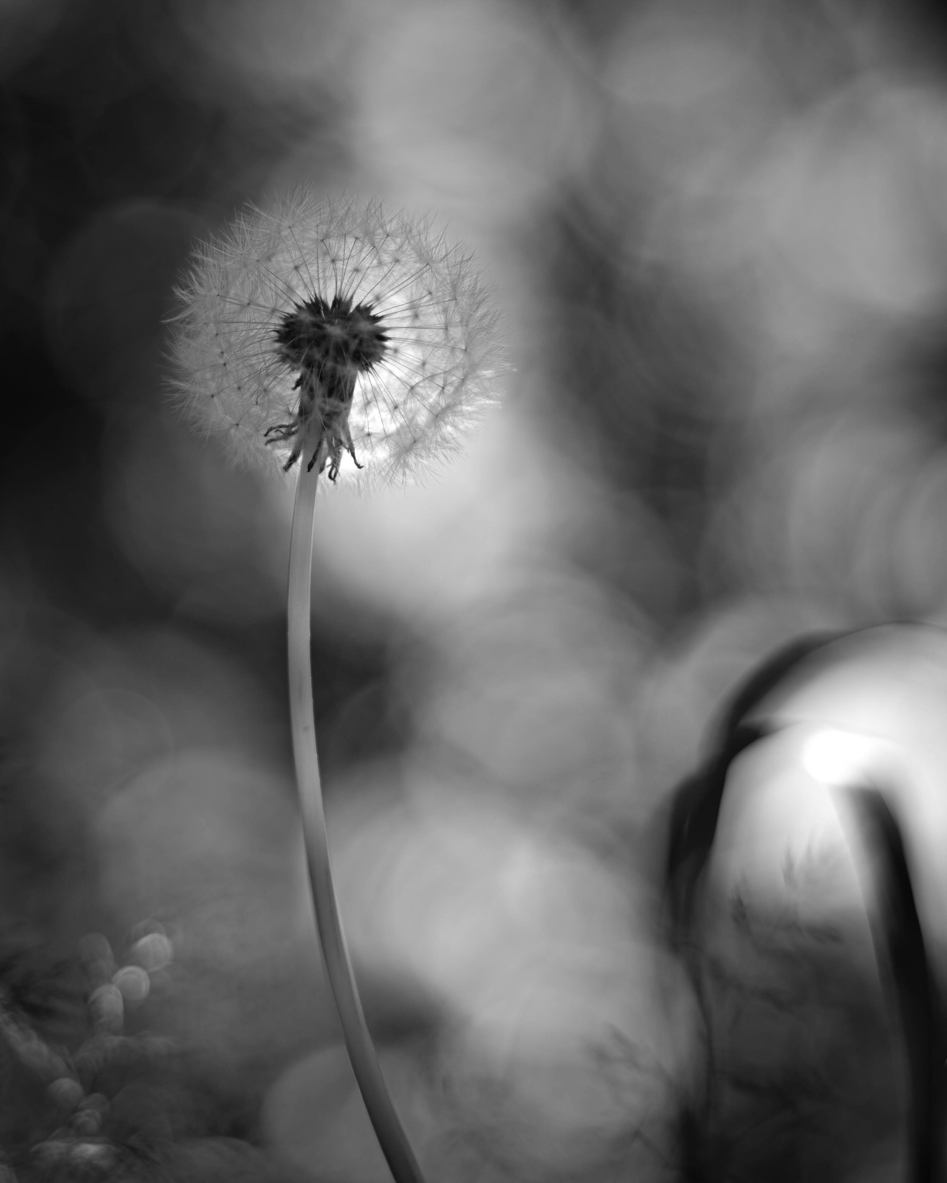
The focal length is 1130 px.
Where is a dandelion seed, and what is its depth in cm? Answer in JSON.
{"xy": [335, 341], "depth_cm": 14.4}
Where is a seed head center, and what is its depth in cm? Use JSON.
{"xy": [332, 339], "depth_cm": 14.4}
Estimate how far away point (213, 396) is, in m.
0.16
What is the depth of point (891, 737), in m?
0.10
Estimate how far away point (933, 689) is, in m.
0.10
